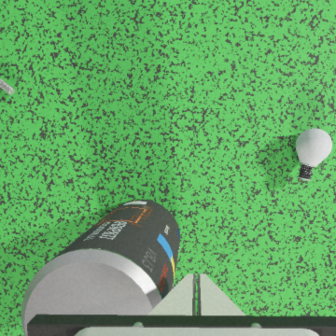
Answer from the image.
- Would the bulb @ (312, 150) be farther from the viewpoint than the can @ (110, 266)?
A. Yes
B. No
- A.
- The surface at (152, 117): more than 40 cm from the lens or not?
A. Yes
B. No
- B.
